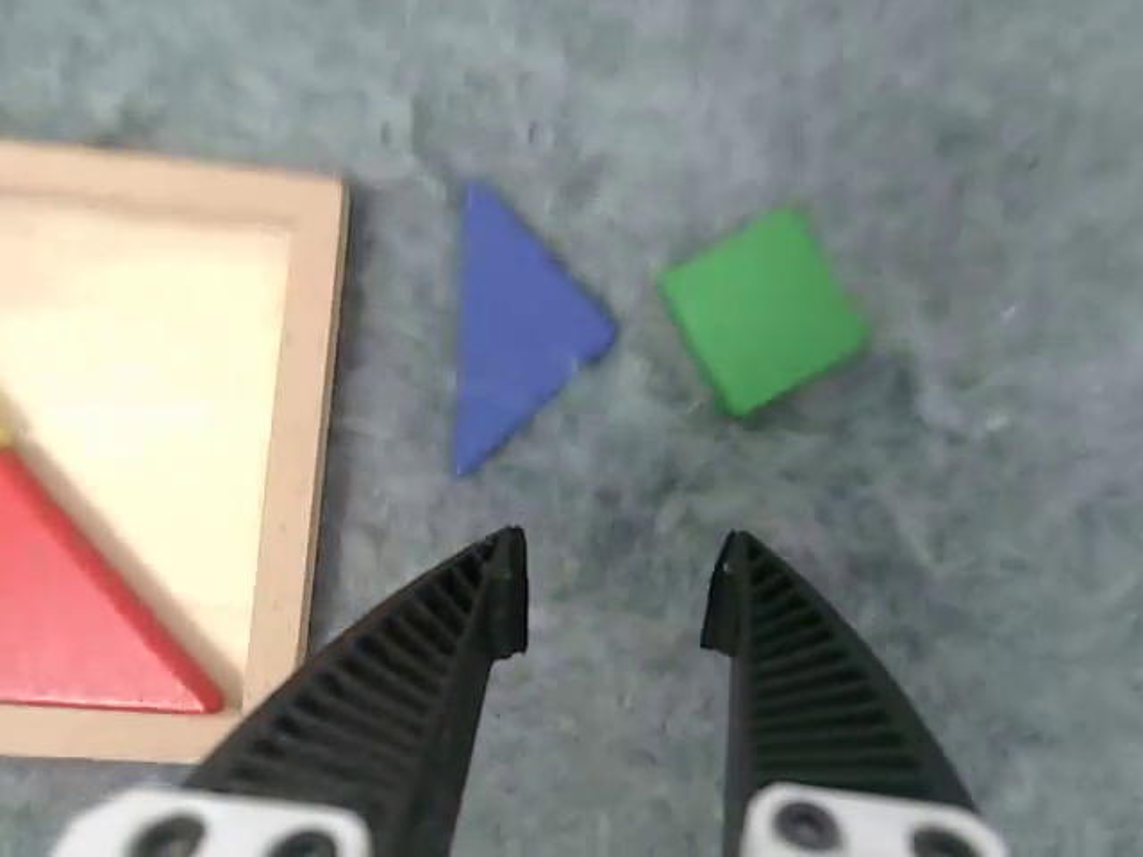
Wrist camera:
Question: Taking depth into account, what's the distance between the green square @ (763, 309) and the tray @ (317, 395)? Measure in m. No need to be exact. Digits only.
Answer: 0.10

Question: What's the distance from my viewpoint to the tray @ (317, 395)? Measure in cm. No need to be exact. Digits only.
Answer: 17

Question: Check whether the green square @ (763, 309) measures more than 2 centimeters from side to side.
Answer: Yes

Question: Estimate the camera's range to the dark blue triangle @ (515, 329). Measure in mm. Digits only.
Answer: 177

